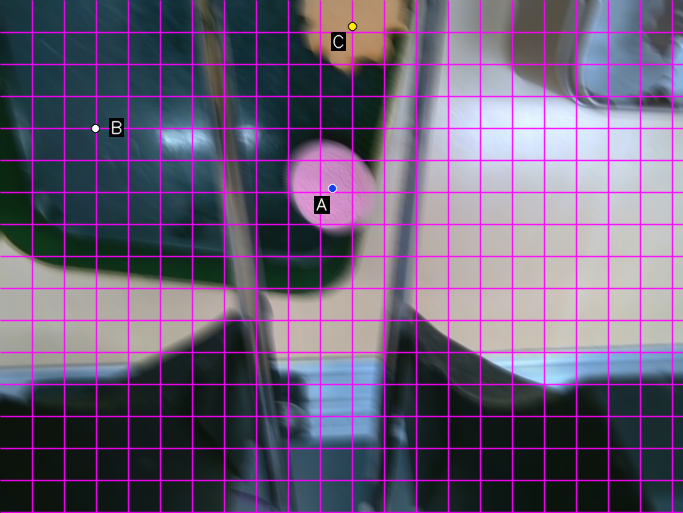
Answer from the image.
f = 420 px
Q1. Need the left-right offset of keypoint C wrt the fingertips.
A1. right: 0.9 cm

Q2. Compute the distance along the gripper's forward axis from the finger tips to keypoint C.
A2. roughly 9.6 cm

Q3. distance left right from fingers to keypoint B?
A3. left: 11.6 cm

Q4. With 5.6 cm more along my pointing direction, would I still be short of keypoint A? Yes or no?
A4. yes

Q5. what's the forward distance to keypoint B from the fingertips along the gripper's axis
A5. roughly 9.7 cm

